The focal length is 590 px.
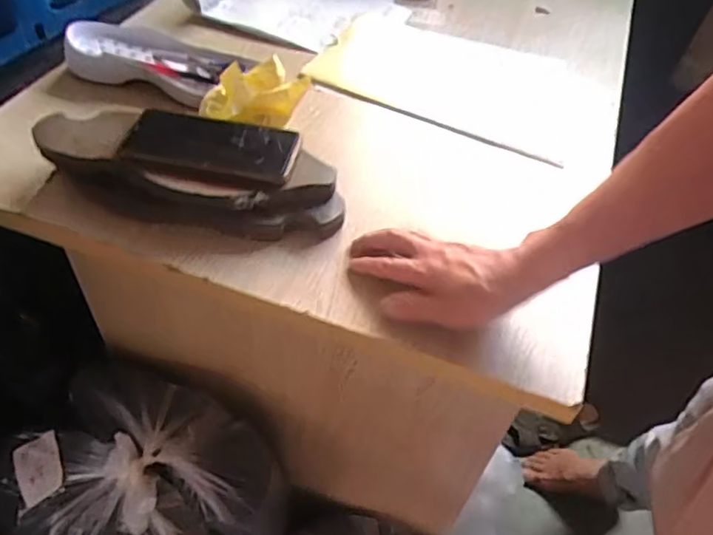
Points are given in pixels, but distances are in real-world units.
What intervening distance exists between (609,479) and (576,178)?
547mm

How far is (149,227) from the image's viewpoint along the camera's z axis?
57.3 centimetres

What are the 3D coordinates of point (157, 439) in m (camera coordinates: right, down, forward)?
(-0.225, 0.194, 0.667)

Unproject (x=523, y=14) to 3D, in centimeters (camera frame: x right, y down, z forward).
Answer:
(25.2, -38.3, 89.3)

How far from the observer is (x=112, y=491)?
63.4cm

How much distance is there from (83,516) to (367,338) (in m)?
0.370

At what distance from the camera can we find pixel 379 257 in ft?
1.738

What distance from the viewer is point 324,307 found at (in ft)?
1.717

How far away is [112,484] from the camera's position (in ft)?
2.093

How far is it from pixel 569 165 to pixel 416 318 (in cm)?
60.9

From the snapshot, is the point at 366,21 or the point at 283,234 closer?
the point at 283,234

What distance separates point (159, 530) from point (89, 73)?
543 mm

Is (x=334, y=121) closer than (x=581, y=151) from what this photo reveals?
Yes

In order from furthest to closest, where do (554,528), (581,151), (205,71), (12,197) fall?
(554,528) > (581,151) > (205,71) > (12,197)

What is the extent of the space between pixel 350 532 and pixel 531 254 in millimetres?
571

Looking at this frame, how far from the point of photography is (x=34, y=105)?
2.223ft

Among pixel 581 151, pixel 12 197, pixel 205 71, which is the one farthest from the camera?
pixel 581 151

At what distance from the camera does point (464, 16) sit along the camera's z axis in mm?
864

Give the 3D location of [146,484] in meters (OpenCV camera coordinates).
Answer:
(-0.225, 0.232, 0.631)

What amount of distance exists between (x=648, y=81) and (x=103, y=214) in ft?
4.500

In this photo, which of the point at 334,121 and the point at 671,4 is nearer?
the point at 334,121

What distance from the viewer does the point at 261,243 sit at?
0.565 meters

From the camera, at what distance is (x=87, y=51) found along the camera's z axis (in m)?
0.750
